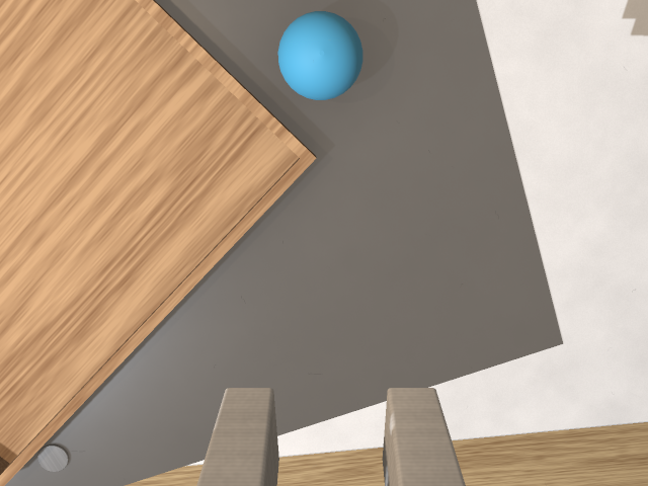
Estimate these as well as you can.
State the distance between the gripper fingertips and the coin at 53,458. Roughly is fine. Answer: 0.33 m
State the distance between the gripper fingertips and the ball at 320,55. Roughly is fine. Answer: 0.21 m
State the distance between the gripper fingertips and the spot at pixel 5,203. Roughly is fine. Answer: 0.29 m
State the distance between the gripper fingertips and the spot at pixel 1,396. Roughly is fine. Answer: 0.32 m
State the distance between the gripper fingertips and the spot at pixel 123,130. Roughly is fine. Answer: 0.26 m
